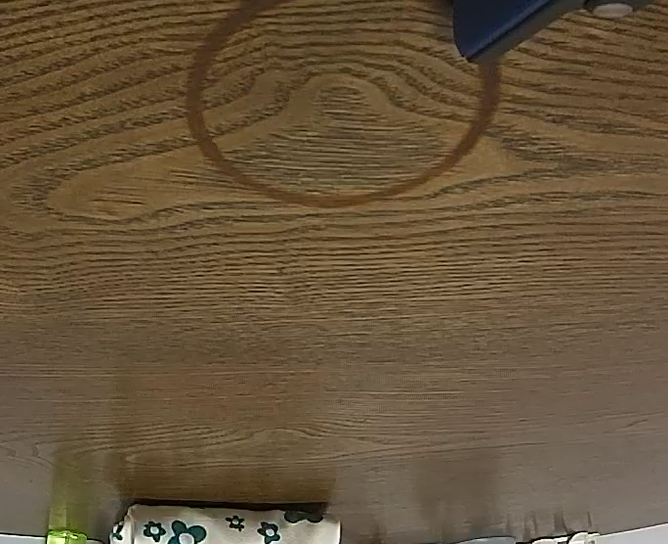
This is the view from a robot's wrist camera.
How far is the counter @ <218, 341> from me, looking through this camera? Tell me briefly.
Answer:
It's roughly 280 millimeters from the lens.
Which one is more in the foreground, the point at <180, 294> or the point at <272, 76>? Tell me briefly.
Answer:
Pretty sure it's the point at <272, 76>.
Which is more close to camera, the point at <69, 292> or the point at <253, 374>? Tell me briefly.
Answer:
The point at <69, 292>, I think.
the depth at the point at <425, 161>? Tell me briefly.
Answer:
The depth is 204 millimeters.
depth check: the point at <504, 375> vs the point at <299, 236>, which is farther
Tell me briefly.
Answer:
The point at <504, 375>, I'd say.
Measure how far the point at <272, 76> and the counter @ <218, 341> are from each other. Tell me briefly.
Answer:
Just about 134 millimeters.
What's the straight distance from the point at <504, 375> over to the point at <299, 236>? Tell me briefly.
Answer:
About 152 millimeters apart.
